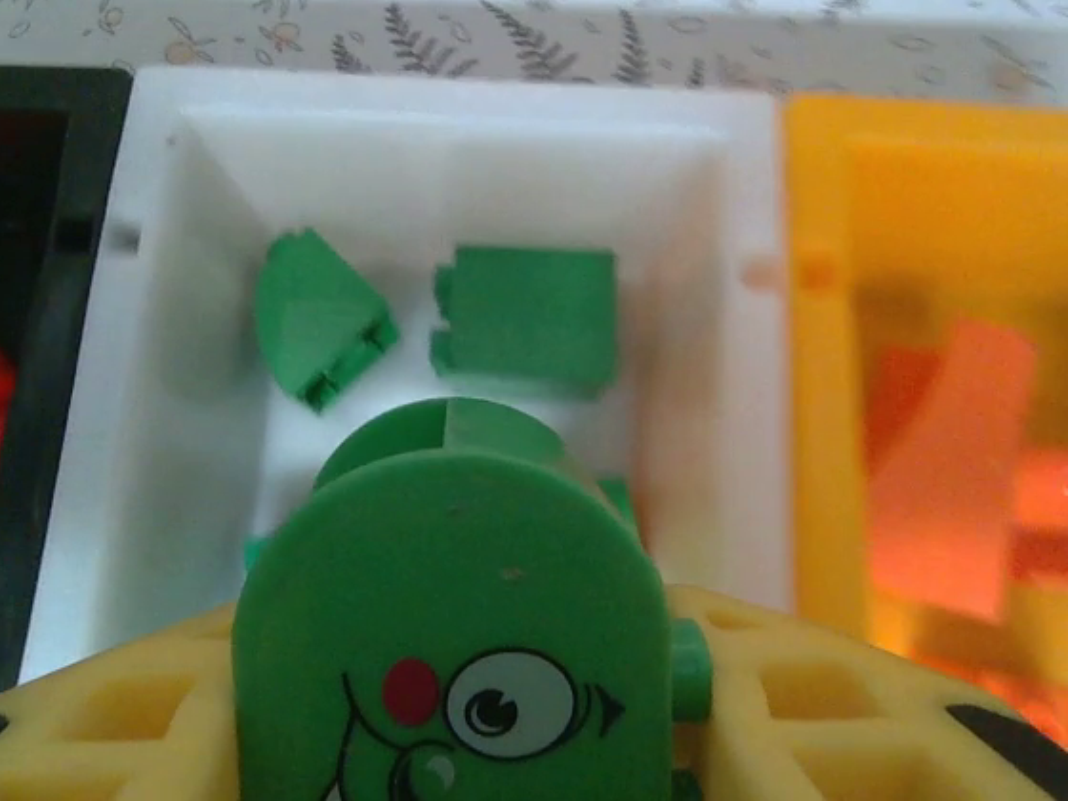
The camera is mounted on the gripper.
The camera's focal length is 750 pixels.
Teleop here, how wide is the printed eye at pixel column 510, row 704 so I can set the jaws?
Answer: 0.011 m.
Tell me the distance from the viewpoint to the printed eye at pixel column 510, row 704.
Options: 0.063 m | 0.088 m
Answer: 0.063 m
